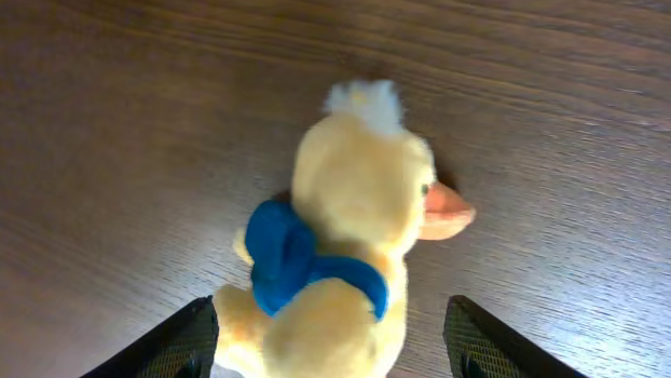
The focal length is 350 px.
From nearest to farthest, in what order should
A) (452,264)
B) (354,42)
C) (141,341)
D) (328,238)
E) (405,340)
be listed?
(141,341)
(328,238)
(354,42)
(452,264)
(405,340)

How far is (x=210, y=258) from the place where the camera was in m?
0.196

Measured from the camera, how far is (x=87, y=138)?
18.8cm

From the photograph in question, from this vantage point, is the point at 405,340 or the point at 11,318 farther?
the point at 11,318

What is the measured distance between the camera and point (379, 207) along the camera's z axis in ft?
0.330

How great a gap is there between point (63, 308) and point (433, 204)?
0.271m

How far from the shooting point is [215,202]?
18.2cm

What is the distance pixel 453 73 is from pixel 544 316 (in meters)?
0.117

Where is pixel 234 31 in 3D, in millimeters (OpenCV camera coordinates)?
(-43, -67, 149)

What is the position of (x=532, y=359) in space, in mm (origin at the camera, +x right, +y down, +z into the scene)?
(34, 30, 61)

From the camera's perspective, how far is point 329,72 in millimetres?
145

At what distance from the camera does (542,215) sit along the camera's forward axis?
14.4cm

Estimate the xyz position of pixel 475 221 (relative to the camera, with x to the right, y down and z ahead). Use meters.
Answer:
(0.061, 0.014, 0.152)

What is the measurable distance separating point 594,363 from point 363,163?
6.09 inches

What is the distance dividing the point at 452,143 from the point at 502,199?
3.2 cm

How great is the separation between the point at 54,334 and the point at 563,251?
0.339 m

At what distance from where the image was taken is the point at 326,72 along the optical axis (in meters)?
0.146

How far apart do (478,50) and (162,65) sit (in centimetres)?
13.8

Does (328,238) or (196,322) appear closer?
(196,322)

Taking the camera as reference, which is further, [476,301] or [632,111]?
[476,301]

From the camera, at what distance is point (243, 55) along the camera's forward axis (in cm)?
15.2

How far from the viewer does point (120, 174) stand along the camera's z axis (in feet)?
0.628

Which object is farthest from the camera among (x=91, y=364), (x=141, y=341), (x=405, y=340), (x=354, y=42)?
(x=91, y=364)
